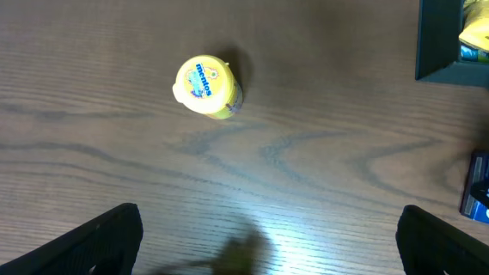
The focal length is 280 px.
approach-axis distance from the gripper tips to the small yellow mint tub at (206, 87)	17.8 centimeters
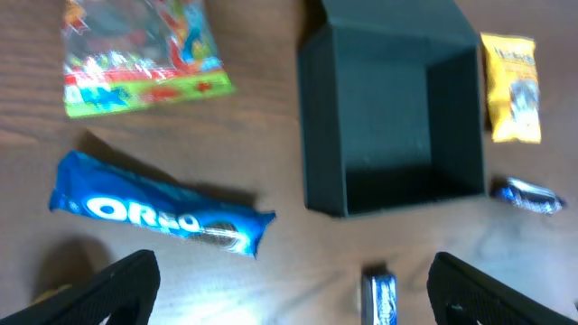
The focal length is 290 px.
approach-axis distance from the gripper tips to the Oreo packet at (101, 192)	12.3 centimeters
